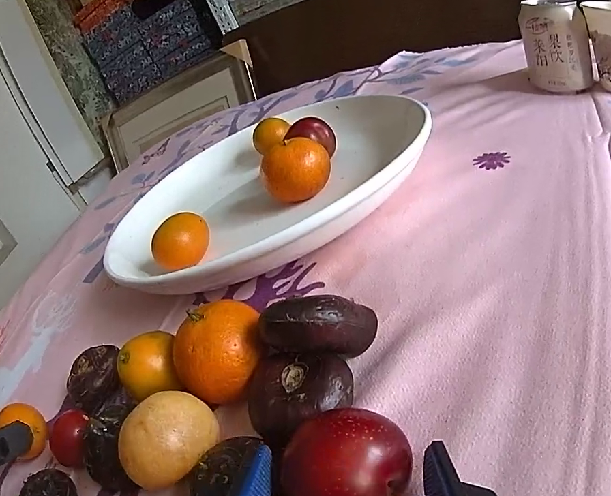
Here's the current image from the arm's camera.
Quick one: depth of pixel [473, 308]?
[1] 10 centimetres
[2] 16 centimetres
2
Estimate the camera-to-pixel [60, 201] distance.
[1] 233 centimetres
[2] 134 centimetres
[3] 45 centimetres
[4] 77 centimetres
2
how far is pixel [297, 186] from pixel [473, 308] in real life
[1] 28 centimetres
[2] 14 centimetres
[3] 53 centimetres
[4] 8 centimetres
2
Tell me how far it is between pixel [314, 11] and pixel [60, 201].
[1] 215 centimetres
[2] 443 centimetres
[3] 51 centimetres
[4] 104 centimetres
4
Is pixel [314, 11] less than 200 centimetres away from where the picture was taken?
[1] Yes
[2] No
1
